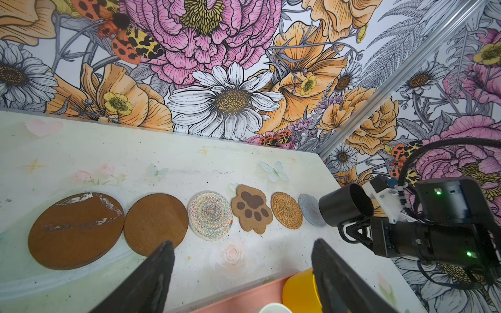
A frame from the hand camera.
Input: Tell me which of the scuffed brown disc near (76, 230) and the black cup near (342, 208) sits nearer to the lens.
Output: Of the black cup near (342, 208) and the scuffed brown disc near (76, 230), the one nearer the lens is the scuffed brown disc.
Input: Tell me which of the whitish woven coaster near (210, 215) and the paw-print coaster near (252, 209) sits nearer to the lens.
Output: Of the paw-print coaster near (252, 209) and the whitish woven coaster near (210, 215), the one nearer the lens is the whitish woven coaster.
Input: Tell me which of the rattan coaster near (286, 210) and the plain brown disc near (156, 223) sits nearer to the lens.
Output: Of the plain brown disc near (156, 223) and the rattan coaster near (286, 210), the one nearer the lens is the plain brown disc.
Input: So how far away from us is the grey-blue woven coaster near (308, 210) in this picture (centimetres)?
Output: Looking through the camera, the grey-blue woven coaster near (308, 210) is about 54.9 cm away.
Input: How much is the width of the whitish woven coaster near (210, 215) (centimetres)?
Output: A gripper closing on the whitish woven coaster near (210, 215) needs an opening of about 9.8 cm.
